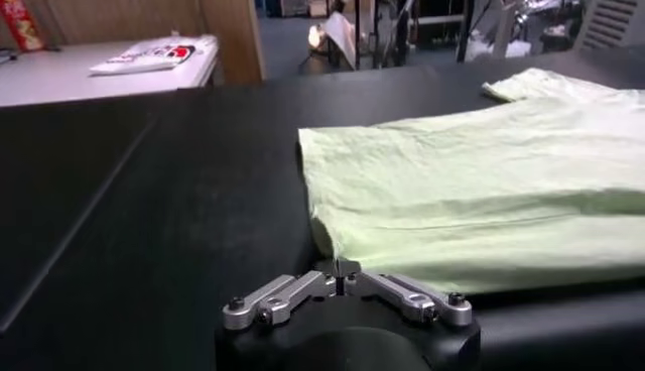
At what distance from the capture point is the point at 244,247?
11.51 inches

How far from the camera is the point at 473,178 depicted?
0.346 meters

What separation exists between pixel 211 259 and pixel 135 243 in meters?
0.080

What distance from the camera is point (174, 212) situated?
0.338 metres

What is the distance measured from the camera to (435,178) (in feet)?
1.147

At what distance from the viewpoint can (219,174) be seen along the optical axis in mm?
391

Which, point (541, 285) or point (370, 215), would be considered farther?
point (370, 215)

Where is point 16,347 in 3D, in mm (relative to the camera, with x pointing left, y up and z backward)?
(210, -110, -226)

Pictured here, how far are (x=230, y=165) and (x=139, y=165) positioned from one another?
120 millimetres

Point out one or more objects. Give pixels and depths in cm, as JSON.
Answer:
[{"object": "shirt", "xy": [474, 191], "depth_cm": 32.8}]

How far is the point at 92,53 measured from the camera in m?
0.951

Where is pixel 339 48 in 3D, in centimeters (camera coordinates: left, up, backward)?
(-15.3, 128.1, -308.3)

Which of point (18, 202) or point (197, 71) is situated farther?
point (197, 71)

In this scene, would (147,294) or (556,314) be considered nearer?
(556,314)

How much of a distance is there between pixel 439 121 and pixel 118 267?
1.328 feet

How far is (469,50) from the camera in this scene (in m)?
2.737

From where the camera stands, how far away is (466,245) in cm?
26.3

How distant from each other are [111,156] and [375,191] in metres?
0.358
